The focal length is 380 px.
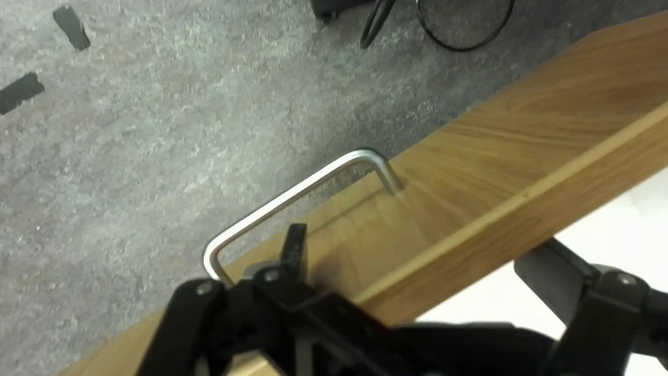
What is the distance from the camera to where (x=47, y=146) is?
923 mm

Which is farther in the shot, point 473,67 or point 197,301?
point 473,67

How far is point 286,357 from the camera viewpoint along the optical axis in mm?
110

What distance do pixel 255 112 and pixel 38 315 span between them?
0.80 metres

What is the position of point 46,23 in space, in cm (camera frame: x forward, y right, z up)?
(86.6, -65.4, 37.3)

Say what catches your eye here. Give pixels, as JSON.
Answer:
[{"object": "handle", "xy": [284, 202]}]

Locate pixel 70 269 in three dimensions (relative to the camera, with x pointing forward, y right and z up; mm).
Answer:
(995, -687, -209)

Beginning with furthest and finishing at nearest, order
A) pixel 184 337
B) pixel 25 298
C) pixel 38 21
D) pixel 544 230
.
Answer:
pixel 25 298, pixel 38 21, pixel 544 230, pixel 184 337

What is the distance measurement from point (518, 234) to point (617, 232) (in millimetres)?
441

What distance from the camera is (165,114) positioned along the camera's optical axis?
925 mm

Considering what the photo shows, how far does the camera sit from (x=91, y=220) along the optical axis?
3.182 ft

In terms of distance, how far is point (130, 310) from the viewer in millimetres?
1029

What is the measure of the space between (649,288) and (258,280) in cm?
12.0

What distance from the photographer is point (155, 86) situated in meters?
0.91

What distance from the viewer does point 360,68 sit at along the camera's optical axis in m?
0.93

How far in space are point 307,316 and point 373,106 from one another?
896 millimetres

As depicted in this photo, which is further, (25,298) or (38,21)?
(25,298)

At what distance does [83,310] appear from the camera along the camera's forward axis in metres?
1.02
